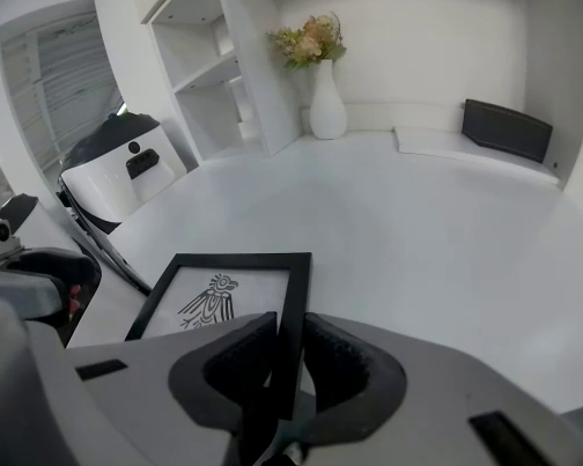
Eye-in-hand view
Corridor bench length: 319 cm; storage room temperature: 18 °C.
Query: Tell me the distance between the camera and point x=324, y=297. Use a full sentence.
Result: From where the picture was taken, point x=324, y=297 is about 134 mm away.
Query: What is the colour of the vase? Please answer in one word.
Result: White
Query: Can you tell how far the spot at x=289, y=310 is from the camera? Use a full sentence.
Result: Seen from the camera, the spot at x=289, y=310 lies at a depth of 119 mm.
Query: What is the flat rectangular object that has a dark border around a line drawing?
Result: It is a framed picture.
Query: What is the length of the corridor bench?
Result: The corridor bench is 319 cm long.
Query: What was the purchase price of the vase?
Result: The photo cannot tell.
